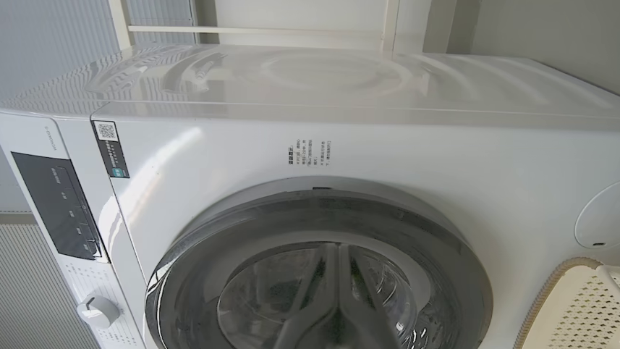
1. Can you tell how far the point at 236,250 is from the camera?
About 0.403 metres.
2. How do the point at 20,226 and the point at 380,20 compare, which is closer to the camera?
The point at 380,20.
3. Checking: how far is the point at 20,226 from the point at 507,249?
About 1.466 metres.
